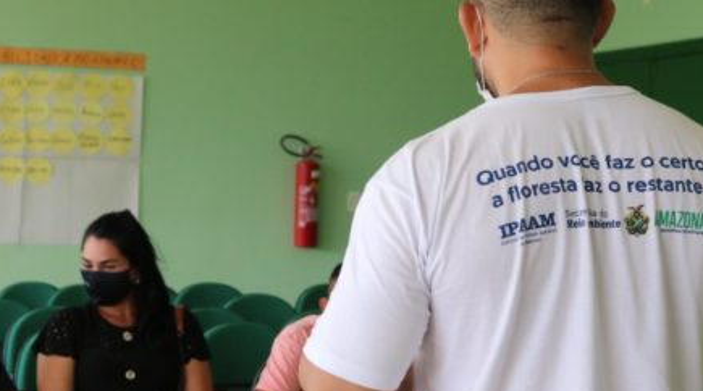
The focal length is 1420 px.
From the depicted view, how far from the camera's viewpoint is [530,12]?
1524 mm

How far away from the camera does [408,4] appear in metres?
9.57

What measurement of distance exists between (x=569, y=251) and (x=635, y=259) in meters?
0.08

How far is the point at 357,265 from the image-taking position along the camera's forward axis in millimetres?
1444

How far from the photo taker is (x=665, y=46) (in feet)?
28.2

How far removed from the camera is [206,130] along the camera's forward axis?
913cm

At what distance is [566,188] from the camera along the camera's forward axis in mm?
1449

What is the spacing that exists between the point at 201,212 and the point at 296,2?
59.6 inches

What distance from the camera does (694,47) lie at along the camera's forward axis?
838cm

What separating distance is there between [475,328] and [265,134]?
310 inches

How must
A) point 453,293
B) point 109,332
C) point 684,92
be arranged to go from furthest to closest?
point 684,92 → point 109,332 → point 453,293

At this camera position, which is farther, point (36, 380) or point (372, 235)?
point (36, 380)

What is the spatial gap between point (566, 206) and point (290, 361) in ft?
8.12

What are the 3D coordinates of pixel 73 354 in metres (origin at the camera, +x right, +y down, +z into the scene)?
(-0.81, 0.46, 4.14)

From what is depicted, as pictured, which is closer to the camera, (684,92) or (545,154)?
(545,154)

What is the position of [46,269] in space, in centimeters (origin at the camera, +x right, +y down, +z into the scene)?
(-189, 45, 878)

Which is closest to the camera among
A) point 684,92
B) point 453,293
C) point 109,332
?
point 453,293

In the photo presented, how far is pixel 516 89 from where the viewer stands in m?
1.52

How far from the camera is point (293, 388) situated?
12.7 feet

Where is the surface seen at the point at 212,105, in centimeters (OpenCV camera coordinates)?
(-90, -58, 915)

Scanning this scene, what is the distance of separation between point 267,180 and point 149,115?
88 centimetres

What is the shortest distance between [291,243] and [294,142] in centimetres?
66

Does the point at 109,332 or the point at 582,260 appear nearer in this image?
the point at 582,260
